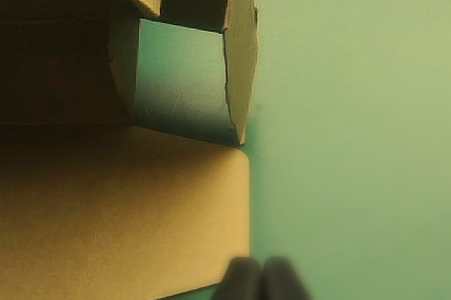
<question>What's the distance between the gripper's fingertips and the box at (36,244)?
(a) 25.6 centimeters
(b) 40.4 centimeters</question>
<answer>a</answer>
